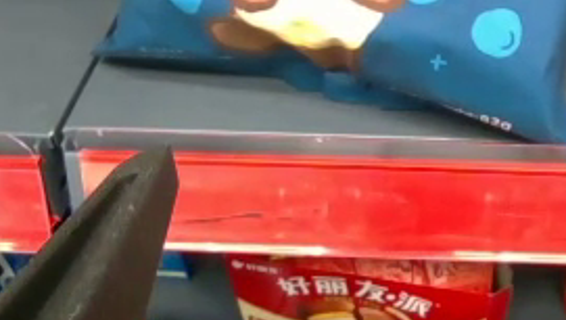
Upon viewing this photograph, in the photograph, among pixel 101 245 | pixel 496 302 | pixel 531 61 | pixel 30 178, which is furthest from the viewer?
pixel 496 302

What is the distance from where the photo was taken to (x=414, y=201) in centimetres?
24.6

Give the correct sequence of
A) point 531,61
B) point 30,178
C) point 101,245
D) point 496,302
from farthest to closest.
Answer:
point 496,302 > point 30,178 > point 531,61 > point 101,245

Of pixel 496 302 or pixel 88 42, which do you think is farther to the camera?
pixel 496 302

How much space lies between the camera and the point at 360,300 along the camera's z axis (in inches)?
22.68

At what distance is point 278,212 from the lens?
0.843ft

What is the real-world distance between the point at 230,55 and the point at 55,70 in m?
0.088

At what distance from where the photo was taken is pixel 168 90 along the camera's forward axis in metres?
0.283

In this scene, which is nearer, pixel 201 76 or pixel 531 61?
pixel 531 61

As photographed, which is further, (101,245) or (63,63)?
(63,63)

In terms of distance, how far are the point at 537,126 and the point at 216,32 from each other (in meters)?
0.114

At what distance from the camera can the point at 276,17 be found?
22.6 cm

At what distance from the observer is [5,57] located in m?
0.315

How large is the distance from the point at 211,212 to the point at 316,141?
0.048 m

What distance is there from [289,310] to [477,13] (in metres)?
0.451

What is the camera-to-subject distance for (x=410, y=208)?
24.7cm

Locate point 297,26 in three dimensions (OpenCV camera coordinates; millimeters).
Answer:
(6, -43, 225)

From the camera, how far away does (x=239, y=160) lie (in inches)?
9.98

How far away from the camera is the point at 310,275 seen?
0.574m

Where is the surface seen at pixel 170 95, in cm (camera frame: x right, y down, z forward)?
(-4.3, -2.5, 28.0)

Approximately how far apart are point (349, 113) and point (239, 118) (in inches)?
1.65

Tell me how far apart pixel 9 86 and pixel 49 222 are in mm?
60

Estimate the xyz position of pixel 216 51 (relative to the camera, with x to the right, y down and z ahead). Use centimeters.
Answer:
(-2.3, -3.9, 25.6)
